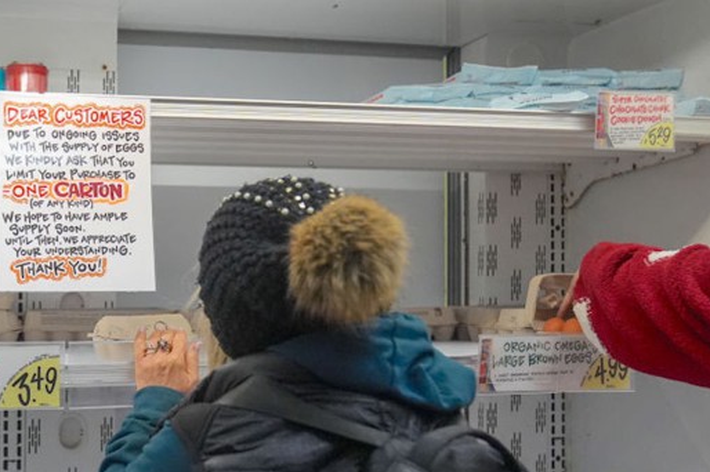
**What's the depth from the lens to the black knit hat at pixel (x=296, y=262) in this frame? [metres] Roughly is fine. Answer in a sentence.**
The black knit hat at pixel (x=296, y=262) sits about 1.4 m away.

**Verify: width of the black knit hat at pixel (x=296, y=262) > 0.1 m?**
yep

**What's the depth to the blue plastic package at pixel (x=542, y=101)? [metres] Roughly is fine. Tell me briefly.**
Somewhere near 2.2 m.

